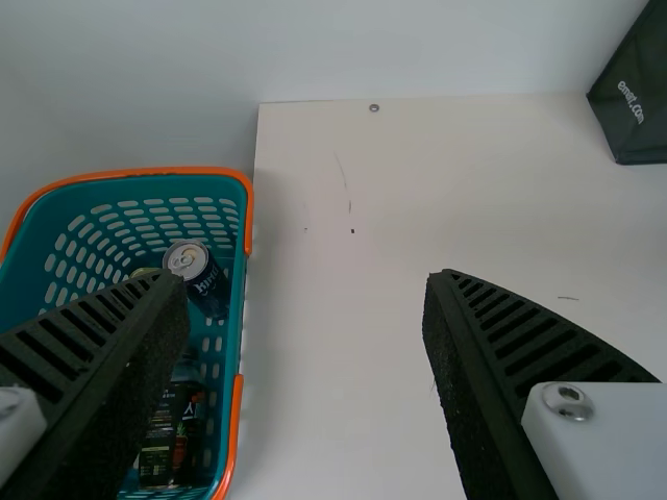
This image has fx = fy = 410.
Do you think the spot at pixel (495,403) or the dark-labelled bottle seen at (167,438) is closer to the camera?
the spot at pixel (495,403)
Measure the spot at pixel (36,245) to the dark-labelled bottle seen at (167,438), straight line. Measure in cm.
approx. 26.9 cm
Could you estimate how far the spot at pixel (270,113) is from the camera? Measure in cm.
approx. 59.4 cm
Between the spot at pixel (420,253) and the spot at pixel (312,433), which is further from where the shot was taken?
the spot at pixel (420,253)
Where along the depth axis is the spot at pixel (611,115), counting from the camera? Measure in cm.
approx. 54.6 cm
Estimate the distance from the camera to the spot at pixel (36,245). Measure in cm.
approx. 46.5 cm
